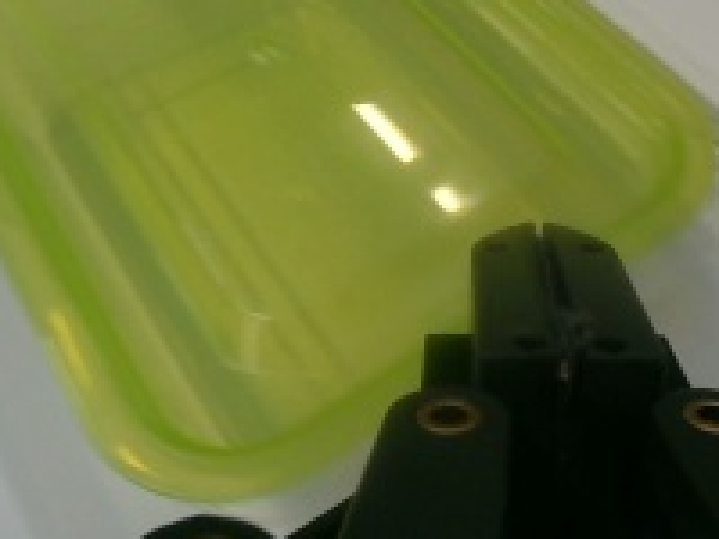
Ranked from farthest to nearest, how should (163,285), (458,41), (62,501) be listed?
(458,41)
(163,285)
(62,501)

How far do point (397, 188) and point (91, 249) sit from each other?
69 mm

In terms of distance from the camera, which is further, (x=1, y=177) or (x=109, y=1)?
(x=109, y=1)

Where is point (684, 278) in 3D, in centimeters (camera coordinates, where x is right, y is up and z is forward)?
(7.3, -0.2, 16.8)

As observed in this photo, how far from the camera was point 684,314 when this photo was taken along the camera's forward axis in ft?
0.54

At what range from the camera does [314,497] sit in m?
0.14

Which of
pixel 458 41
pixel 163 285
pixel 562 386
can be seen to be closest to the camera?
pixel 562 386

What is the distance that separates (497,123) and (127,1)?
0.10 metres

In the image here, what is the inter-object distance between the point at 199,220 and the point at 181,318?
0.03 meters

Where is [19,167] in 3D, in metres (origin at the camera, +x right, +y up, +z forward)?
(-0.077, 0.024, 0.190)

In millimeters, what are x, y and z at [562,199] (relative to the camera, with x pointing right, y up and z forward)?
(46, 16, 173)

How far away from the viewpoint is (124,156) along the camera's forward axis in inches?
7.63

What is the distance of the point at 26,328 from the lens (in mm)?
176

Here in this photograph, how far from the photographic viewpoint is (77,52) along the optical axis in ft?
0.68

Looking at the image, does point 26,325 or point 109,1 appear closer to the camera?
point 26,325

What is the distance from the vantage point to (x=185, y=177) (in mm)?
190

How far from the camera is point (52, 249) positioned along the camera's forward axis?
178 millimetres

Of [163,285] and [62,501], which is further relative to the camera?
[163,285]

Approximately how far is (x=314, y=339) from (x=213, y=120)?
2.61 inches

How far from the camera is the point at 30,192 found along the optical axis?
0.613 ft

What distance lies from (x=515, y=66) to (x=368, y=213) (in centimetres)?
5.2

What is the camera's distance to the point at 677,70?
0.18 meters

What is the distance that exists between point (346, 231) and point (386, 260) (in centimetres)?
1.2
